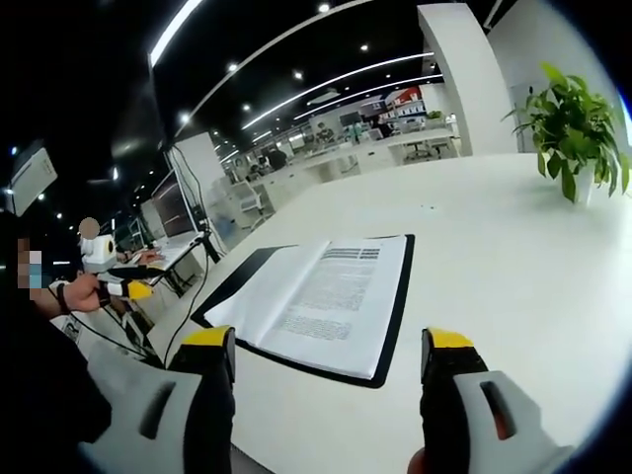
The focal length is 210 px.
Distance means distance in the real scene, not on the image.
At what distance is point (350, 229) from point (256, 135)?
17.399 feet

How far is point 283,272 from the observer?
46.8 centimetres

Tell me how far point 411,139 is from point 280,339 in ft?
8.226

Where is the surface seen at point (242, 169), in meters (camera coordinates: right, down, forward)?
(-1.933, -1.719, 4.478)

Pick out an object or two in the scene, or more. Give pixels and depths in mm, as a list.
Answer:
- folder (316, 291): 358 mm

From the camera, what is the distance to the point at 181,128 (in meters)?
3.172

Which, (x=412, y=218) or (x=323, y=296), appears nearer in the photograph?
(x=323, y=296)

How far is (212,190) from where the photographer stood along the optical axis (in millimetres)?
3754

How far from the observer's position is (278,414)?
0.181 m

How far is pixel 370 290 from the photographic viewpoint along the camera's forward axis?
31.4 centimetres

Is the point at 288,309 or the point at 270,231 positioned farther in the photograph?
the point at 270,231

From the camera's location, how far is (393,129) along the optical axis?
13.515 feet

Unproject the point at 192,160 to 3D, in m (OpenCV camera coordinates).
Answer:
(-2.888, -1.782, 3.657)

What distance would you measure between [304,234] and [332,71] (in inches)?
194.74

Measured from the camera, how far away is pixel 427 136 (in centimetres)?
202.2

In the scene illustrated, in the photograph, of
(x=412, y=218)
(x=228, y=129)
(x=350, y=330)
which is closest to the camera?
(x=350, y=330)

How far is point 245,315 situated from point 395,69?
261.29 inches

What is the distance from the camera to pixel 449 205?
46.0 cm
